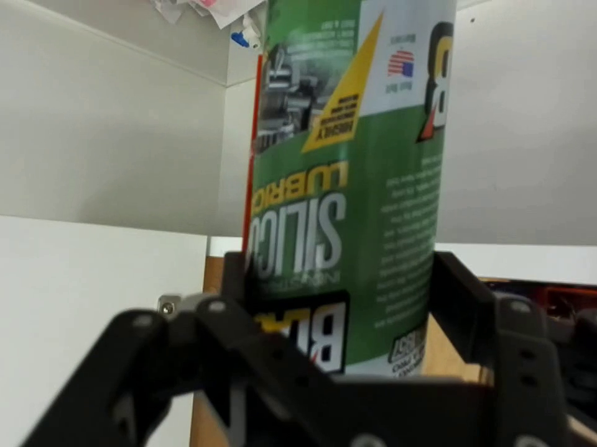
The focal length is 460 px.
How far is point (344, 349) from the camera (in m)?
0.131
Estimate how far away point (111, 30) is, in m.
0.767
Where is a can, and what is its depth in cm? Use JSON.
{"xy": [354, 81], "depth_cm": 12.5}
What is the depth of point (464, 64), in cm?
56.0
